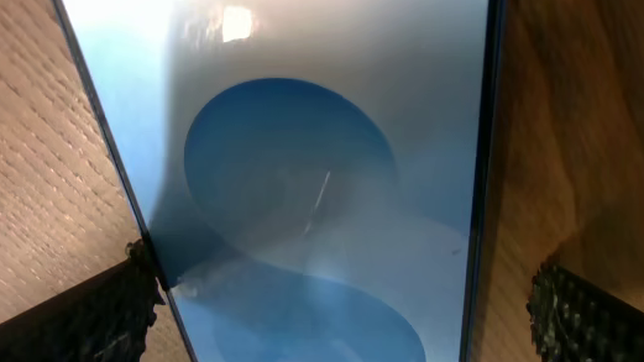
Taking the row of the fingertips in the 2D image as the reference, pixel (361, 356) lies below it.
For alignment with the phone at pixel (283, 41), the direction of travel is left.
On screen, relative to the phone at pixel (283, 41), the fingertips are lower.
